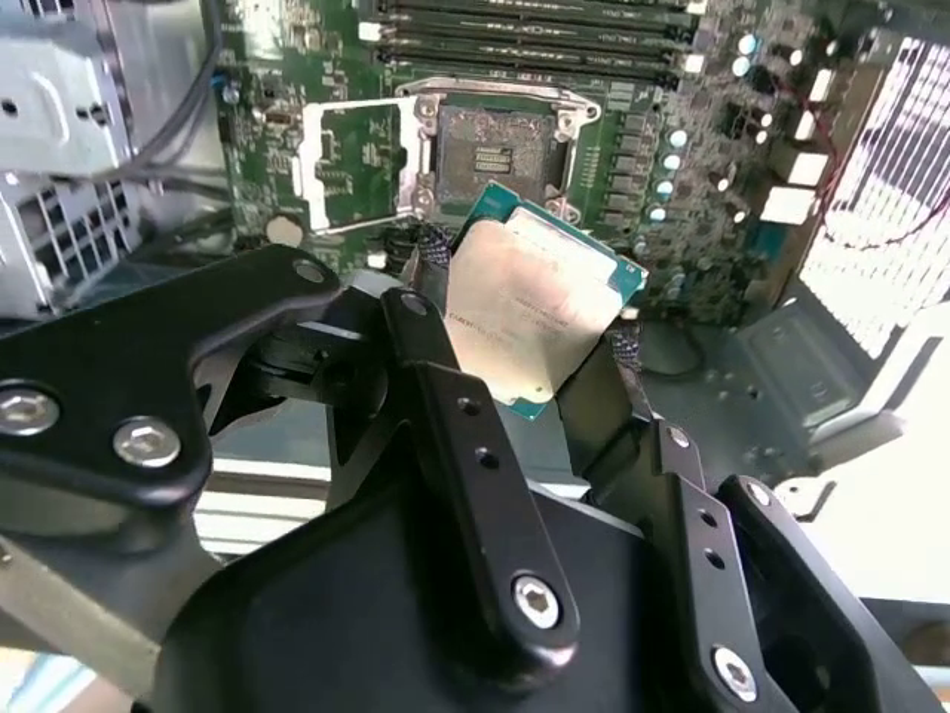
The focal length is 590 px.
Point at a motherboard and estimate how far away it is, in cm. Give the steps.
Pixel: (631, 118)
Opposite edges: (227, 161), (769, 161)
Size in pixels = 769 − 227 = 542 px
Real size ≈ 28.6 cm
Depth = focal length × real size / size in pixels = 590 × 28.6 / 542 = 31.1 cm
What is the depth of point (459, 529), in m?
0.067
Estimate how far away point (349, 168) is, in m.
0.315
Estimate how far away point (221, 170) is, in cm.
33.1
